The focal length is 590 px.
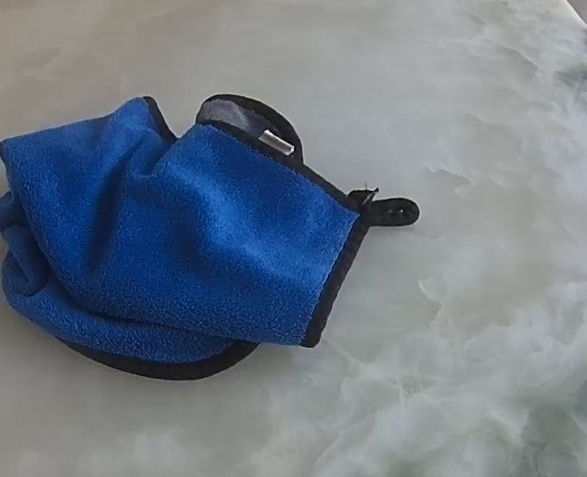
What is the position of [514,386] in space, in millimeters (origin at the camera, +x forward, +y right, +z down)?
(288, 116, 75)

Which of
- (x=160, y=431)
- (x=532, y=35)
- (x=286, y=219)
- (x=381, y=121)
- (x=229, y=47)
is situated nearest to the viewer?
(x=160, y=431)

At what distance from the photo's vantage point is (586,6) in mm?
1267

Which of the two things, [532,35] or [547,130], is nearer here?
[547,130]

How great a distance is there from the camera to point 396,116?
43.1 centimetres

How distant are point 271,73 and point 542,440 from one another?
33.6cm

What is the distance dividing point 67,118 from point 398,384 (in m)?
0.312

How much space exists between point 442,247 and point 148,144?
18.3 centimetres

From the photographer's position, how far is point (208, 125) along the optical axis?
0.332 meters

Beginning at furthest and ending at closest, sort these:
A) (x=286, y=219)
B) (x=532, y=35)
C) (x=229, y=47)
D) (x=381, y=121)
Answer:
(x=532, y=35) → (x=229, y=47) → (x=381, y=121) → (x=286, y=219)

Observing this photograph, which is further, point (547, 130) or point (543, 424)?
point (547, 130)

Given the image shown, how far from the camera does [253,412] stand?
274 mm

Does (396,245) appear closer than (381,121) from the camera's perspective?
Yes

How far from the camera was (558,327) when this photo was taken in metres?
0.313

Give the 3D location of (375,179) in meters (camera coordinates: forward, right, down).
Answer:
(0.383, 0.053, -0.039)

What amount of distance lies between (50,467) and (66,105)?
288 millimetres

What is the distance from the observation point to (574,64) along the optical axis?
518 millimetres

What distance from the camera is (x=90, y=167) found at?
318mm

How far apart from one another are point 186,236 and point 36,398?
0.113m

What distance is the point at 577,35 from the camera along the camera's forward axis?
1.843 ft

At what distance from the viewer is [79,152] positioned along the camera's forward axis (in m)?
0.323

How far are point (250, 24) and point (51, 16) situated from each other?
0.207m

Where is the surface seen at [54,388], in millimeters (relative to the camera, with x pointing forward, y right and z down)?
(279, -123, 72)
